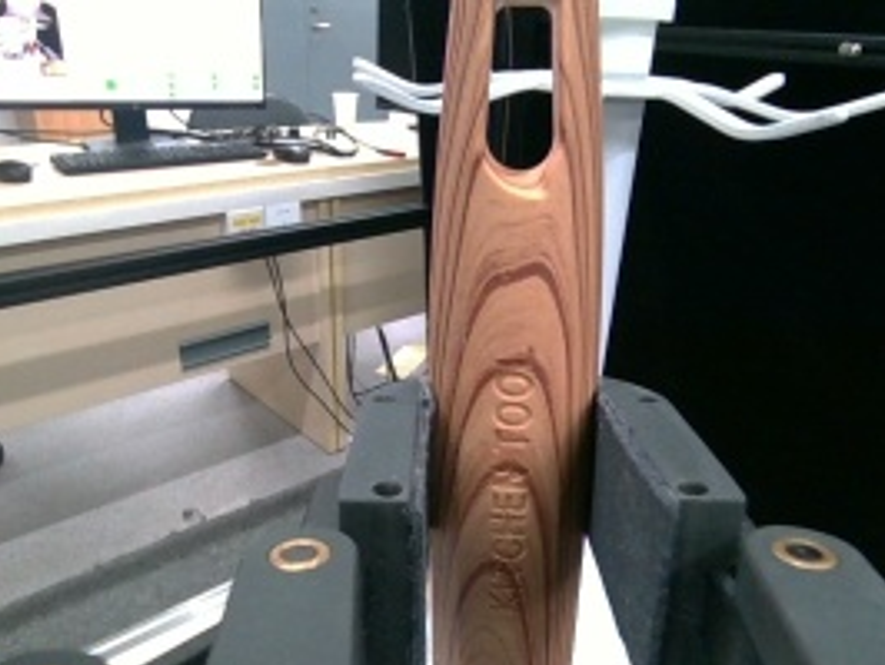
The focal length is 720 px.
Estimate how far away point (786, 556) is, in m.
0.070
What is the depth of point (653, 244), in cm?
120.0
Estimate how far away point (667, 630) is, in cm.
8.0
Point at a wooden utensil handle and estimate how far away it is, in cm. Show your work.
Pixel: (517, 237)
Edges: (434, 392), (594, 396)
Span in pixels = sqrt((594 - 434)^2 + (396 - 392)^2) = 160 px
Actual span: about 2.2 cm
Distance from the camera = focal length * actual span / span in pixels = 720 * 2.2 / 160 = 9.9 cm
